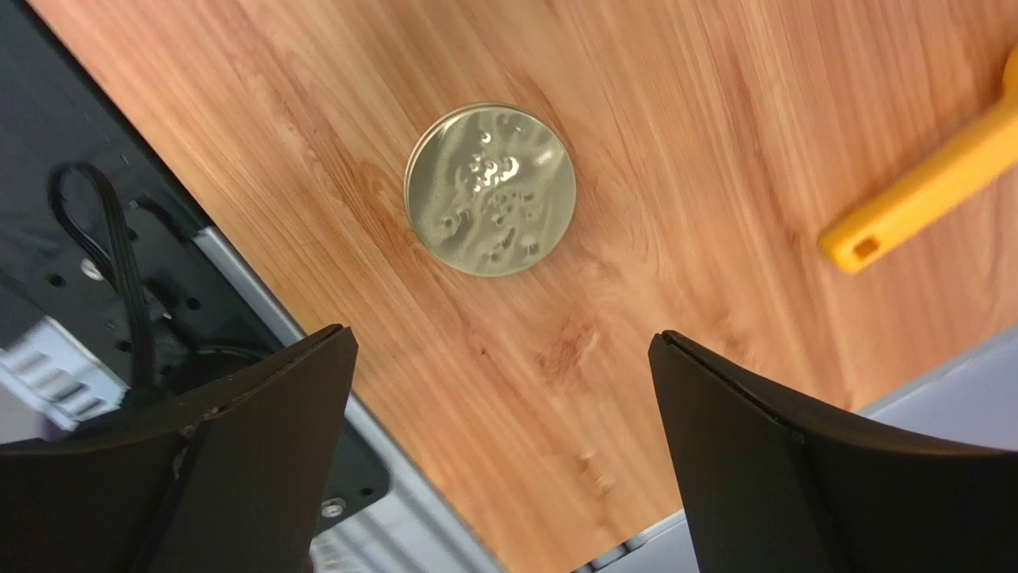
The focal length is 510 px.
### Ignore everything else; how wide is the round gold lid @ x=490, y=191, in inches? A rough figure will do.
3

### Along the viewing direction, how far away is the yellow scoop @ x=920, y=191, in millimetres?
267

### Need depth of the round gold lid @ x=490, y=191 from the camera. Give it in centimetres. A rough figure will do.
25

